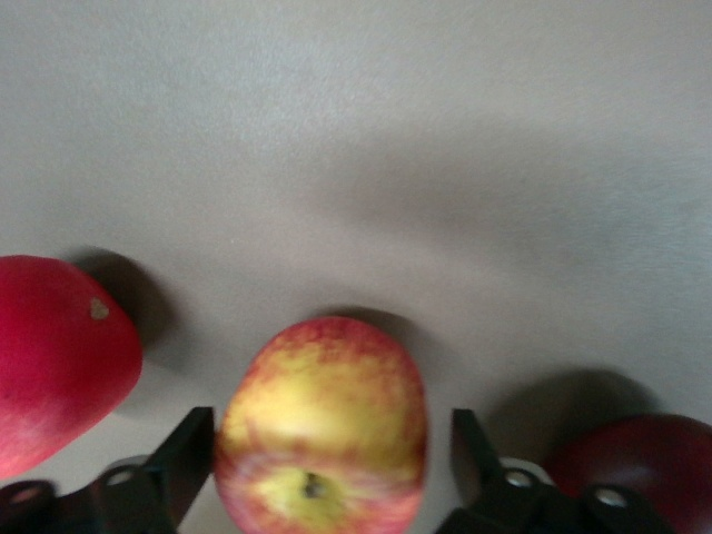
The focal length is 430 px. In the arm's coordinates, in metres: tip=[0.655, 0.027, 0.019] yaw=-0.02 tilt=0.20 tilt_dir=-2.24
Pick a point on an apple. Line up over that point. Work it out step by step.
Apple: pixel (323, 436)
Going straight down, the gripper lands at: (332, 434)
Gap right in the image ≈ 0.006 m (measured in the arm's xy plane; from this camera angle, the point appears left of the landing spot)
Gap up in the image ≈ 0.030 m
Image right, in the arm's axes = (cos(yaw), sin(yaw)) = (cos(-0.02), sin(-0.02)) = (1.000, -0.020)
Image up, in the arm's axes = (-sin(yaw), cos(yaw)) = (0.020, 1.000)
Move = gap right × image right + gap up × image up = 0.006 × (1.000, -0.020) + 0.030 × (0.020, 1.000) = (0.007, 0.030) m
Target = tip + move = (0.655, 0.027) + (0.007, 0.030) = (0.662, 0.057) m
Distance to move = √(0.007² + 0.030²) = 0.031 m
Lined up before moving (within 0.02 m)? 0.031 ≥ 0.02, so no
